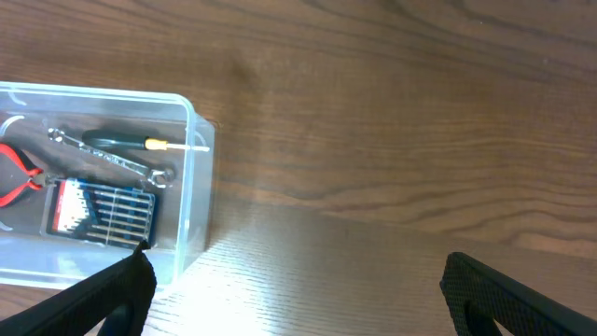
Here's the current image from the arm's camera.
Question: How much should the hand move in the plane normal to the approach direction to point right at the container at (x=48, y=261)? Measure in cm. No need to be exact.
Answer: 30 cm to the left, 18 cm down.

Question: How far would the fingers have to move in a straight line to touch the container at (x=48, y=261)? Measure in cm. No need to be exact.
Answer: 40 cm.

